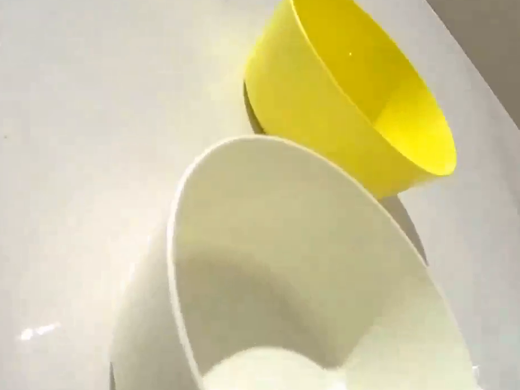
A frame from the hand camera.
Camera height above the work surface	12.2 cm
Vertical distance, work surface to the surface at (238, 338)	0.0 cm
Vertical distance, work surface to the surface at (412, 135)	3.1 cm
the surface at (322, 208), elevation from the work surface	3.5 cm
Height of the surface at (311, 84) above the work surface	3.8 cm
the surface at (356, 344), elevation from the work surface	1.5 cm
